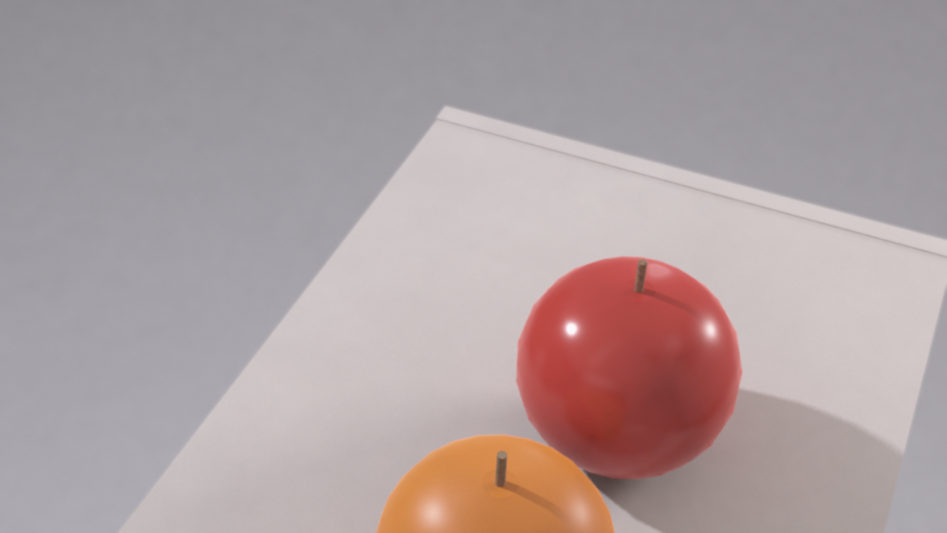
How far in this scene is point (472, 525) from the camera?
32.5 centimetres

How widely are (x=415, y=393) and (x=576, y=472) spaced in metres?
0.096

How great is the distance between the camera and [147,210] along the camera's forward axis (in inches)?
92.32

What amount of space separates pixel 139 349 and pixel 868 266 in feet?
5.719

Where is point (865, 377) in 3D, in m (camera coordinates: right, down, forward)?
(0.123, 0.035, 0.441)

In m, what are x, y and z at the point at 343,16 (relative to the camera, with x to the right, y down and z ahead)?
(-0.261, -0.501, 2.822)

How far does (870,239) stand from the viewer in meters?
0.492

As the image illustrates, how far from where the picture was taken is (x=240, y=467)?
0.406 m

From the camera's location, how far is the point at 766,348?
0.450 meters

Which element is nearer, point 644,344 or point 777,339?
point 644,344

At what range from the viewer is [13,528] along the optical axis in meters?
1.845

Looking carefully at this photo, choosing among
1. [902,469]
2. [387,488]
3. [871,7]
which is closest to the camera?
[387,488]

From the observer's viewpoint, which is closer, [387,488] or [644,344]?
[644,344]

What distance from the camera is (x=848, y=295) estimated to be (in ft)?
1.542

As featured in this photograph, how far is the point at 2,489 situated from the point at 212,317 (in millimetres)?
417

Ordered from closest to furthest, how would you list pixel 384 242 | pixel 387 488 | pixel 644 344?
pixel 644 344, pixel 387 488, pixel 384 242

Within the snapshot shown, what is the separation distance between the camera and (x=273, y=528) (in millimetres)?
390

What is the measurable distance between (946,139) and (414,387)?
2.322 m

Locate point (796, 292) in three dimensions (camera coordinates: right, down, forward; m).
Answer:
(0.108, 0.009, 0.470)

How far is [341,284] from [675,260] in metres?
0.114

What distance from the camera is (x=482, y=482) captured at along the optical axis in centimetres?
33.2

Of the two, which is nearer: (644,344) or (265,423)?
(644,344)

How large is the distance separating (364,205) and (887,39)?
1161 mm
